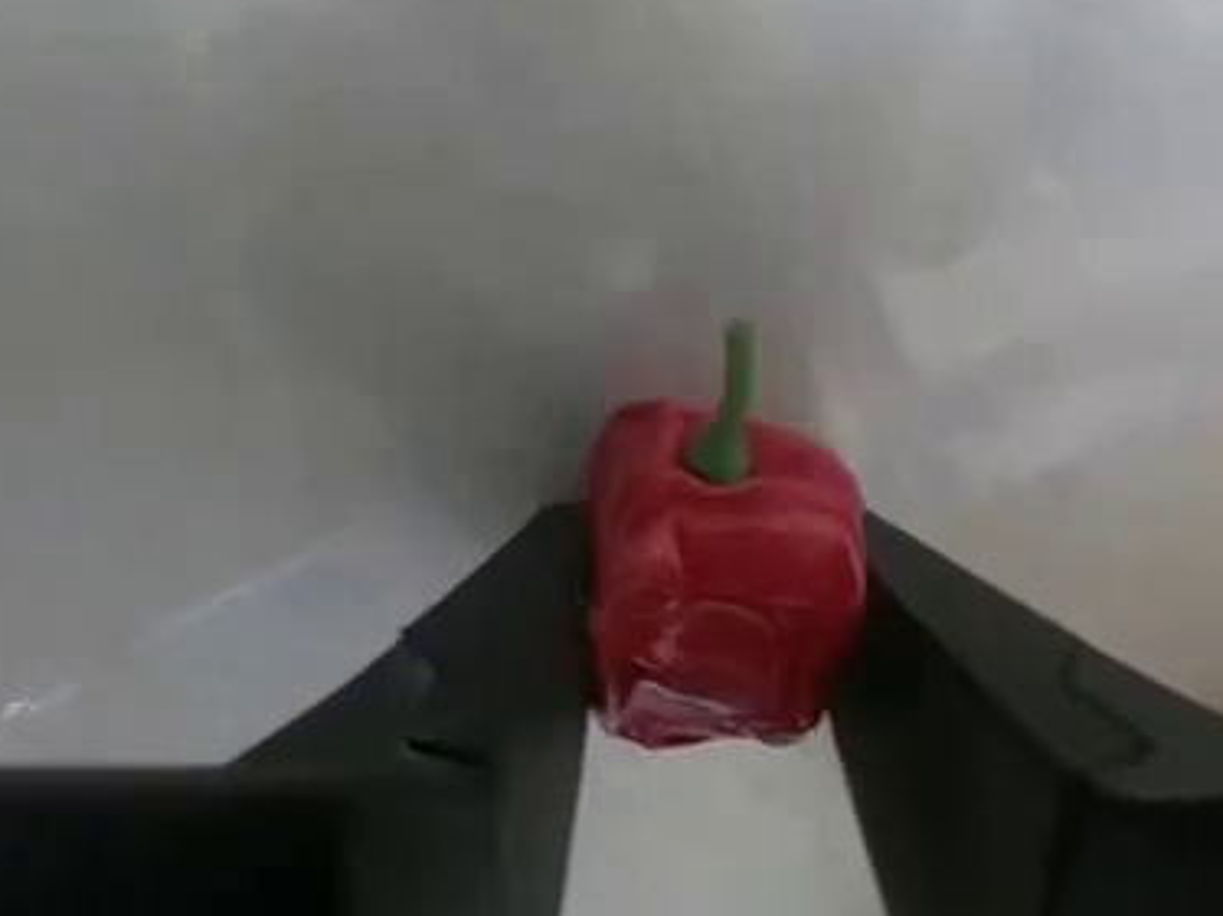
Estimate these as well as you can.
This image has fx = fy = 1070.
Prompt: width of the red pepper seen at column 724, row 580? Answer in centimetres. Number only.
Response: 2.3

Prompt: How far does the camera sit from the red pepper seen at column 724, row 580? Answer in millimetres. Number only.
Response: 86

